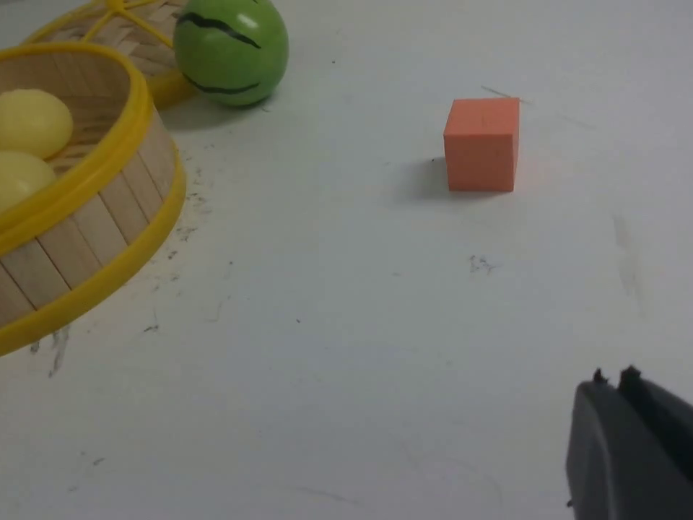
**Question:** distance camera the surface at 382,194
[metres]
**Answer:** Estimated at 0.363 m.

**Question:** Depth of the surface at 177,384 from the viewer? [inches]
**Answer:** 11.4 in or so.

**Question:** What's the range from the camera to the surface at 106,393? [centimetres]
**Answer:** Roughly 29.4 cm.

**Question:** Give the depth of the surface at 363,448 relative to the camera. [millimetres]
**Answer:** Around 250 mm.

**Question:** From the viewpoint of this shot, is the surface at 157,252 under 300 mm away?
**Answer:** nope

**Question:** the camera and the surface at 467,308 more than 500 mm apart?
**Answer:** nope

